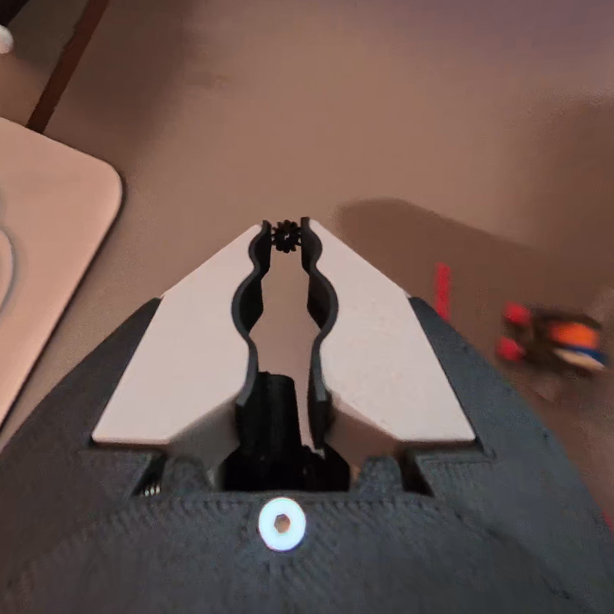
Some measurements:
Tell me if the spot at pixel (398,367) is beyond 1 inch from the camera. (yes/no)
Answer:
Yes
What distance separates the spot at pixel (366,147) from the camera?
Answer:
8.0 inches
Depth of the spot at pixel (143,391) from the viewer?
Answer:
2.8 inches
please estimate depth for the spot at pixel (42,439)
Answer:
2.5 inches
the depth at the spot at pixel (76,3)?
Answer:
10.4 inches
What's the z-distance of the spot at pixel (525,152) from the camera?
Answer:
7.3 inches
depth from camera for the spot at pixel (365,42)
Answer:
8.2 inches
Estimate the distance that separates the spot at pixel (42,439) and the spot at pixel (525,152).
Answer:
8.7 inches
